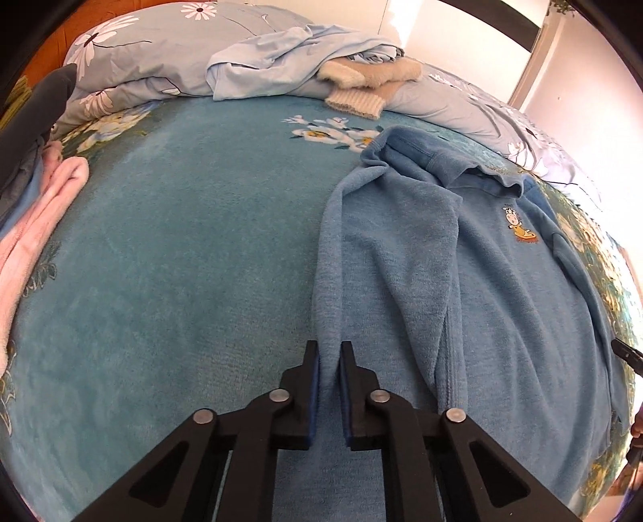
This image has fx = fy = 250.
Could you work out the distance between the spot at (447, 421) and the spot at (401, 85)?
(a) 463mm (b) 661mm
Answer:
a
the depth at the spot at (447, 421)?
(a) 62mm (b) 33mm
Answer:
a
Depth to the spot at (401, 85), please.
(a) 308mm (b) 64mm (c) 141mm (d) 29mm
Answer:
a
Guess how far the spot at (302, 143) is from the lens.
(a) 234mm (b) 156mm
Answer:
a
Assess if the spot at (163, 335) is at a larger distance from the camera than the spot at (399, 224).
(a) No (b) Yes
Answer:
a
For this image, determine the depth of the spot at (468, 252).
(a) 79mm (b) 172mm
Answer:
b
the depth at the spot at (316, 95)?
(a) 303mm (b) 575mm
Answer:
a
